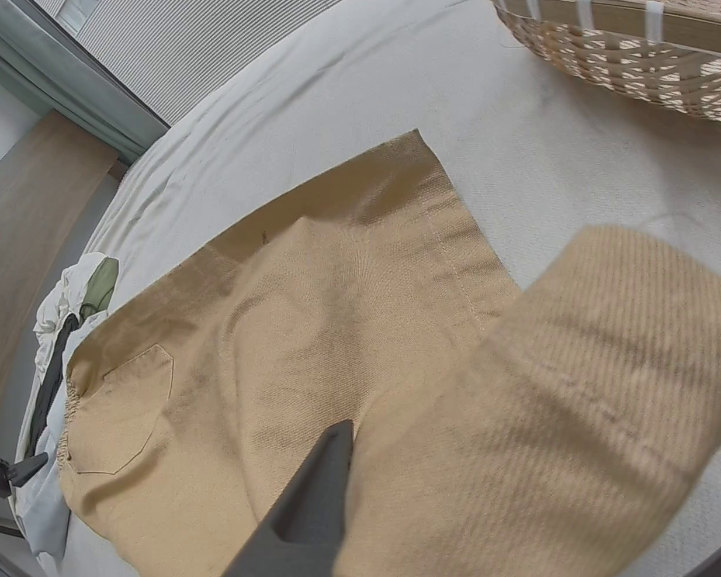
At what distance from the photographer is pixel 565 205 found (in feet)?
0.41

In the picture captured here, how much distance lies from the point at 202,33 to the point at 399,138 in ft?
4.16

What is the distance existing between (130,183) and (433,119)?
1156 millimetres

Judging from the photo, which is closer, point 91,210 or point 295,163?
point 295,163

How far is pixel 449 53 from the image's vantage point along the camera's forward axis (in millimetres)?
244

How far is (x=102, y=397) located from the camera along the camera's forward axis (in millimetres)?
234

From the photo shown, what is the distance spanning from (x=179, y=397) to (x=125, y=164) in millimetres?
1477

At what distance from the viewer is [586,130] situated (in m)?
0.13

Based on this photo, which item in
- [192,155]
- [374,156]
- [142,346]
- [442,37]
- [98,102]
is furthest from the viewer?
[98,102]

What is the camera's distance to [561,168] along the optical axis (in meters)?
0.14

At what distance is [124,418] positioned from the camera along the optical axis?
0.673 ft

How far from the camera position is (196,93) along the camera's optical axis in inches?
40.34

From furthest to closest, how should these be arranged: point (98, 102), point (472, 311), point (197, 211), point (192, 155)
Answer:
point (98, 102) → point (192, 155) → point (197, 211) → point (472, 311)

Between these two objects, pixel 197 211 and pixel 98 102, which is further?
pixel 98 102

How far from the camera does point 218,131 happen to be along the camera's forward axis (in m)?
0.50

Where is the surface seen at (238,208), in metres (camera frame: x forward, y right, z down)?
(0.304, -0.131, -0.085)

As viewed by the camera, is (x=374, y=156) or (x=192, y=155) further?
(x=192, y=155)

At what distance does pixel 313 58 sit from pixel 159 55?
97.9 centimetres

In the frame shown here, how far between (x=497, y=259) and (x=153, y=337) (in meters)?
0.25

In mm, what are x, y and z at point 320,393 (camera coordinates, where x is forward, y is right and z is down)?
(124, -17, 44)

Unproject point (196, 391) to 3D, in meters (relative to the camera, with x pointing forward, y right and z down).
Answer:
(0.177, -0.106, 0.068)

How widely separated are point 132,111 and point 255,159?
115.0 centimetres

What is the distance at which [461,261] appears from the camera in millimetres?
128
